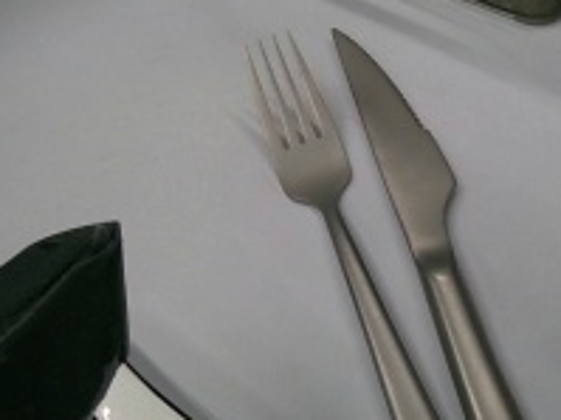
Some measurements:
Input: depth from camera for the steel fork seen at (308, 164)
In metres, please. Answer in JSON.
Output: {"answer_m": 0.203}
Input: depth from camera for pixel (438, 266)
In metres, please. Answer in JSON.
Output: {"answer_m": 0.164}
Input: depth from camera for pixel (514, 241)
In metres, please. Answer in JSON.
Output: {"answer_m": 0.165}
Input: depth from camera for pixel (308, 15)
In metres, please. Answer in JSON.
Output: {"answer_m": 0.265}
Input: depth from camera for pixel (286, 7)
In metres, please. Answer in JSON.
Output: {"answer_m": 0.274}
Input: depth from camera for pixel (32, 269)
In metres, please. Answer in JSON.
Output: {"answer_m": 0.078}
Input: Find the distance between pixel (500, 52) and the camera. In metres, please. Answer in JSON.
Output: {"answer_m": 0.218}
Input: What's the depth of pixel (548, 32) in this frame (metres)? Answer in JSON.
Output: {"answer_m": 0.218}
